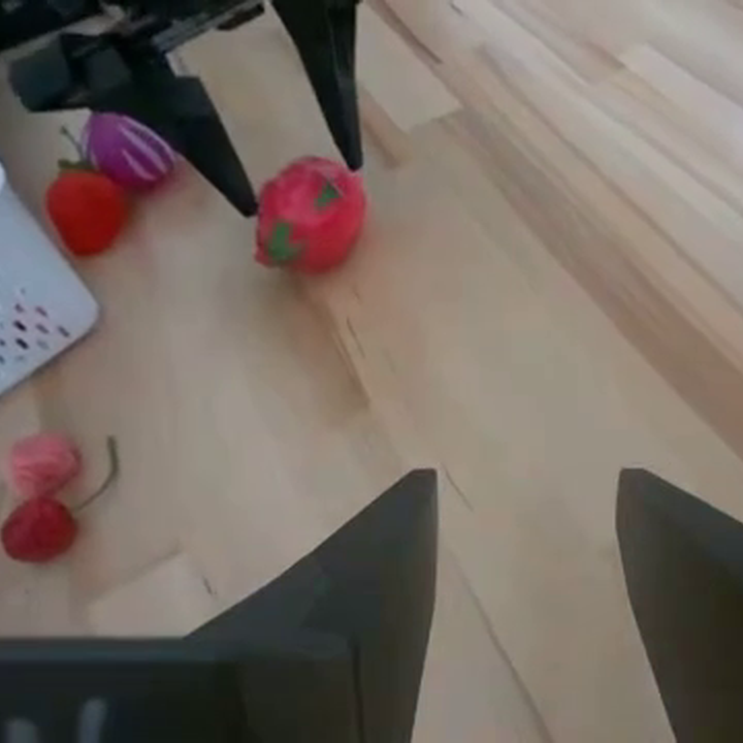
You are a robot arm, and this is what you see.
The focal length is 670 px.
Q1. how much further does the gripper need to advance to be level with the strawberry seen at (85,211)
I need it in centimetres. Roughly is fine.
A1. 27

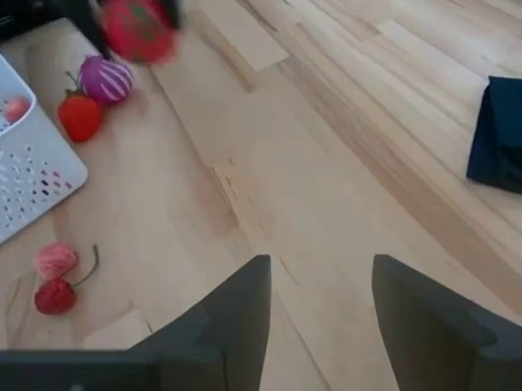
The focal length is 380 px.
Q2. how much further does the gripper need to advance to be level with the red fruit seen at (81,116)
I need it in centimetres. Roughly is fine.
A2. 28

